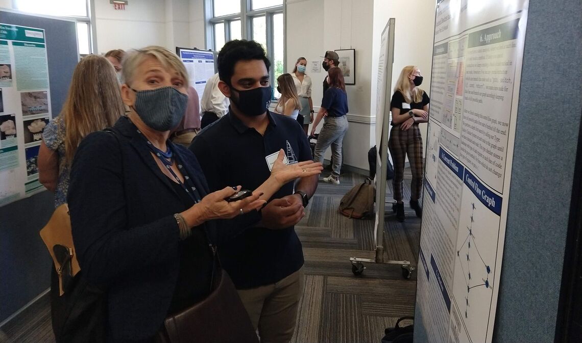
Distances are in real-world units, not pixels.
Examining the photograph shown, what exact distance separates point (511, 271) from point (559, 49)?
352 mm

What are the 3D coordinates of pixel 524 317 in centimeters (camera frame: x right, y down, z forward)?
(36, 23, 62)

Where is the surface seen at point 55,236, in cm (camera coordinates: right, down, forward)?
(-71, 20, 121)

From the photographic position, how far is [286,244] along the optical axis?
59.4 inches

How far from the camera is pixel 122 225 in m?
0.92

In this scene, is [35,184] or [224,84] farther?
[35,184]

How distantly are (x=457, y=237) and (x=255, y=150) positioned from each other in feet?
2.52

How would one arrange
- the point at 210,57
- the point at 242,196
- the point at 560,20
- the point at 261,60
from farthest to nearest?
the point at 210,57 > the point at 261,60 > the point at 242,196 > the point at 560,20

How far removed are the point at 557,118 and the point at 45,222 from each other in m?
2.84

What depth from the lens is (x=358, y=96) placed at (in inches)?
227

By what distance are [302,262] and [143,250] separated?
2.75 ft

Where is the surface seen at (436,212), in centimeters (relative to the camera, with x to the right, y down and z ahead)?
(42, 12, 116)

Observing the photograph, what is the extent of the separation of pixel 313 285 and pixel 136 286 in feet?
6.85

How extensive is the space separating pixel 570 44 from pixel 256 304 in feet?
4.12

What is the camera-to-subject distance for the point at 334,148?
5.59m

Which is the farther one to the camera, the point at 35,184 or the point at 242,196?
the point at 35,184

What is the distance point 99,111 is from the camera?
194cm

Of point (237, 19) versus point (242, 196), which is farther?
point (237, 19)

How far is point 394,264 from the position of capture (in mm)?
3062

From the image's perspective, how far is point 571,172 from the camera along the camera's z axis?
1.67ft

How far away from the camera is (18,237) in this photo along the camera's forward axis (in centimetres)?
237

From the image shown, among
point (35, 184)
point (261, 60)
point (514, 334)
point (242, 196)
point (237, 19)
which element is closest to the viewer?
point (514, 334)

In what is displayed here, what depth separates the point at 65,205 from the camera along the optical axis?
1.20 meters
